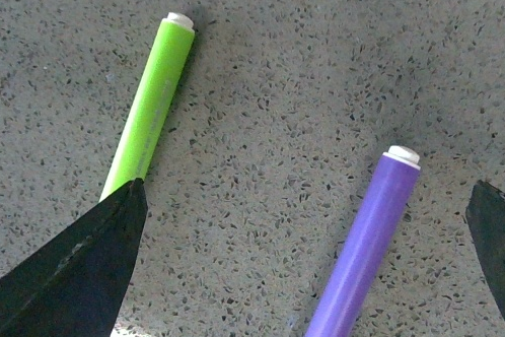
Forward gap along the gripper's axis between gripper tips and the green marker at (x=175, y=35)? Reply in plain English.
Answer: The green marker lies ahead of the gripper tips, along the gripper axis, by 8.7 centimeters.
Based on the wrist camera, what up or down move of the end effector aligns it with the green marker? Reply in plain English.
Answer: In the tool frame, the up-or-down offset from the tool line to the green marker is 1.2 centimeters up.
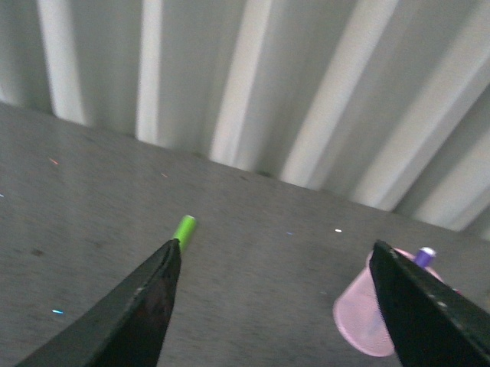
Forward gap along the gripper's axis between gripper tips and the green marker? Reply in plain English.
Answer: The green marker lies ahead of the gripper tips, along the gripper axis, by 25.9 centimeters.
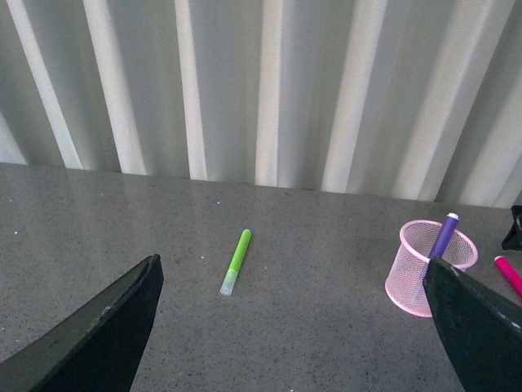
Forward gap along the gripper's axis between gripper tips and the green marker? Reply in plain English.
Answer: The green marker lies ahead of the gripper tips, along the gripper axis, by 24.8 centimeters.
